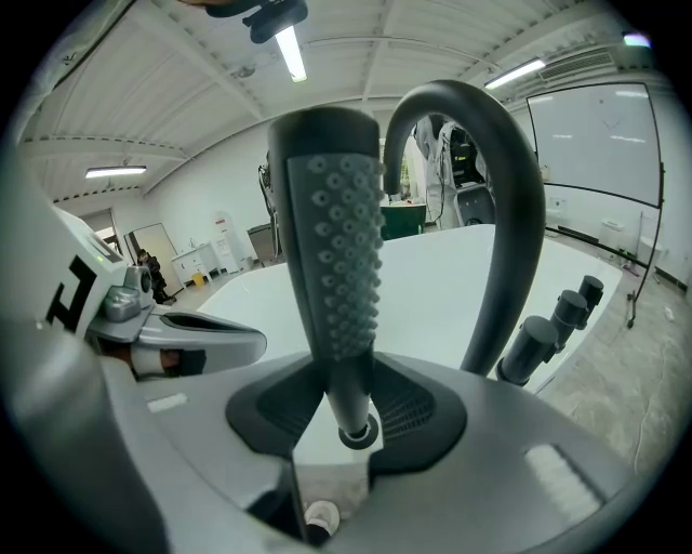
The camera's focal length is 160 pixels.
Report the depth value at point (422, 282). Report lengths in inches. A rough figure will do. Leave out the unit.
31
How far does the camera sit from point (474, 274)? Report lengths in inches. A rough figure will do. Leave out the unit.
30
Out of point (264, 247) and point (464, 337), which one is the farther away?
point (264, 247)
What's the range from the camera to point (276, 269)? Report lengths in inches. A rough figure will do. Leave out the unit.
29
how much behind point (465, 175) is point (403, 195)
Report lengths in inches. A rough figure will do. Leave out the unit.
98
